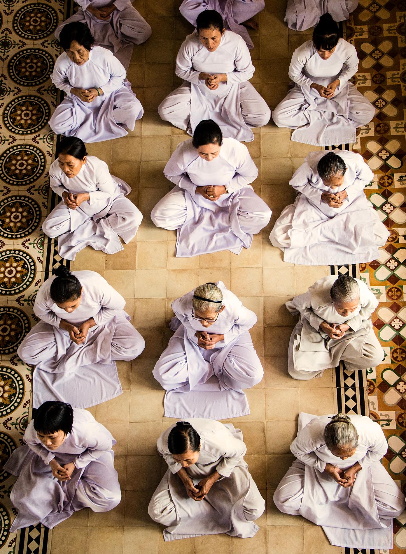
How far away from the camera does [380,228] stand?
4055 mm

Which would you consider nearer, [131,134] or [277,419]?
[277,419]

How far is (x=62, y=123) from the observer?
441 centimetres

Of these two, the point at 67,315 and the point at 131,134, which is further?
the point at 131,134

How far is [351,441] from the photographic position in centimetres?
324

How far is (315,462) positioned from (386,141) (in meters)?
2.27

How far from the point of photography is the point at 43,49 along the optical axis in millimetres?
4789

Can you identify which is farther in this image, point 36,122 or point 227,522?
point 36,122

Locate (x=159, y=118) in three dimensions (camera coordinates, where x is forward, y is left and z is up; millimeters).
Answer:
(4578, 315, 1160)

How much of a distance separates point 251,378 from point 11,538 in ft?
5.56

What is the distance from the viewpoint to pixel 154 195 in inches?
172

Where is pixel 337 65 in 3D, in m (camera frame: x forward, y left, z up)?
(4.25, -0.91, 1.44)

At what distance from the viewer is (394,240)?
4.14m

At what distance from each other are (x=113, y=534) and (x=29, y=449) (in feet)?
2.30

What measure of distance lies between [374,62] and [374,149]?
2.32 feet

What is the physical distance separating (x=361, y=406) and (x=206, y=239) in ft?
4.78

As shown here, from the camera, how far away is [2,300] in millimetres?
4168

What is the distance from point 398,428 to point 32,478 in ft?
7.12

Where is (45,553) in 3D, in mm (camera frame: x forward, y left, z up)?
(3631, 912, -1608)

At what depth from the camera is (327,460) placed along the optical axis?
3477 millimetres

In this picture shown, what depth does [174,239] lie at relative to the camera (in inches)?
167
